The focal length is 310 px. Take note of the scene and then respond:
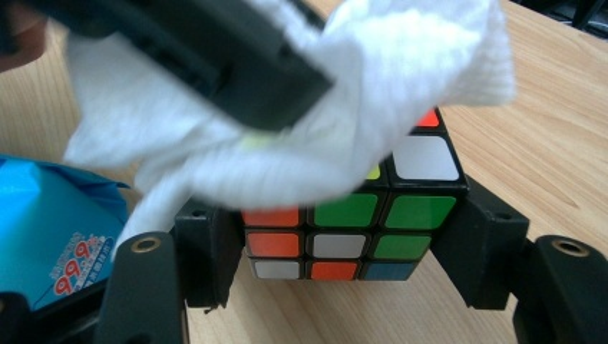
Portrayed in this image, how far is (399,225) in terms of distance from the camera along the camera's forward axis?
0.079 meters

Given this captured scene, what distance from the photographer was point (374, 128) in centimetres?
6.1

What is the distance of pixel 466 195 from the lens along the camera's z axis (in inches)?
2.87

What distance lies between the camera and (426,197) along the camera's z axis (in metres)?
0.072

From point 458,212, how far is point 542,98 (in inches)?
8.54

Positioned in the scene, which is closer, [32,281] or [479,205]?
[479,205]

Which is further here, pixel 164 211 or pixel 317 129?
pixel 164 211

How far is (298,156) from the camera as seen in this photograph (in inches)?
2.77

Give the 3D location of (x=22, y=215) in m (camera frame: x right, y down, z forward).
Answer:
(-0.094, 0.014, 0.103)

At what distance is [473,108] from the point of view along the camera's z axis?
0.222m

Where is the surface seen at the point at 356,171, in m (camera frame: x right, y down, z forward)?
(0.012, 0.000, 0.067)

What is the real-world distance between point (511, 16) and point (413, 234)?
329mm

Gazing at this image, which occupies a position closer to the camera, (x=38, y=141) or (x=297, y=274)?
(x=297, y=274)

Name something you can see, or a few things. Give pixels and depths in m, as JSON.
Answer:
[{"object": "wipe", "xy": [287, 144], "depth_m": 0.071}]

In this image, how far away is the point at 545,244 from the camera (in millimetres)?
61

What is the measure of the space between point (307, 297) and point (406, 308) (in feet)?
0.148

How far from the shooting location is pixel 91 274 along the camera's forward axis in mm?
132
